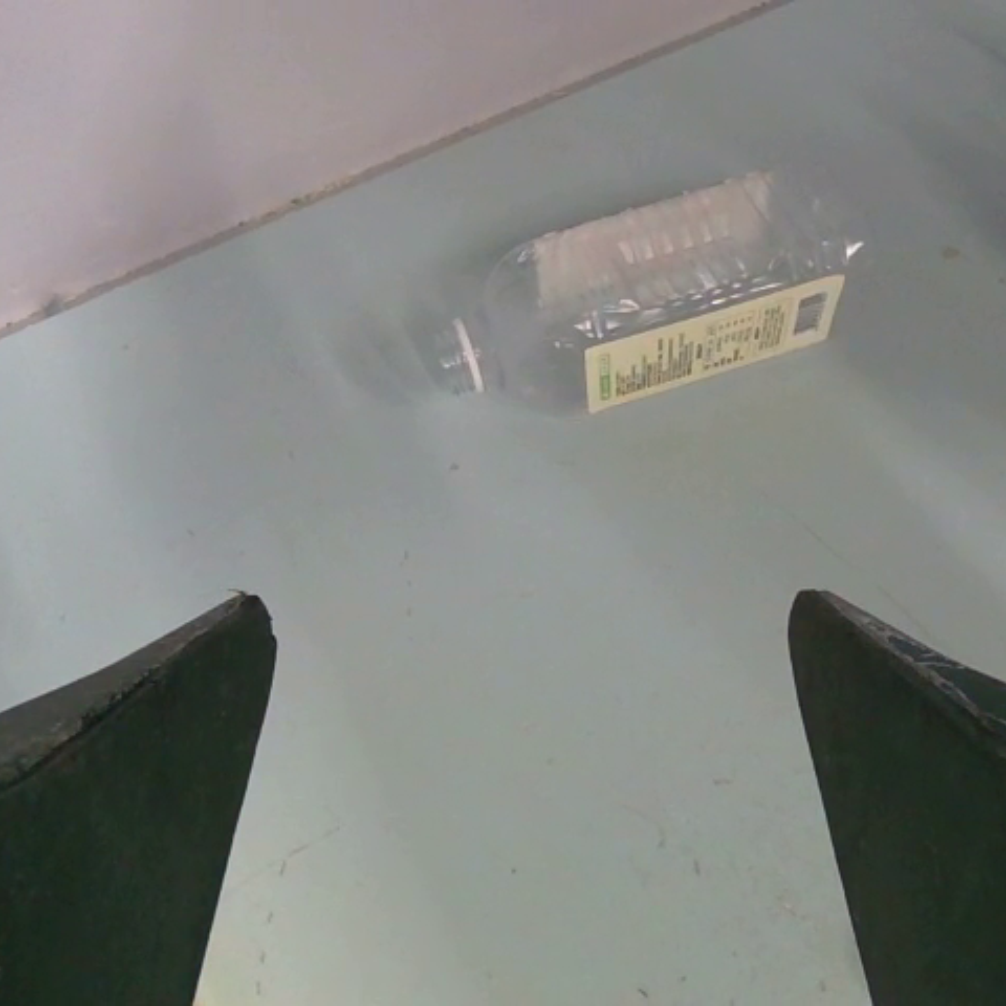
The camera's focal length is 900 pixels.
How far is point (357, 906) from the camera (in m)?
0.373
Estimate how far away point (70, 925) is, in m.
0.089
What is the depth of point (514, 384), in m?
0.512
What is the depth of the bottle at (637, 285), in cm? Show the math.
Actual size ≈ 9.3 cm
Edge pixels: (617, 216), (669, 389)
Apparent size = sqrt((669 - 617)^2 + (389 - 216)^2) = 181 px
Distance = focal length * actual size / apparent size = 900 * 9.3 / 181 = 46.2 cm
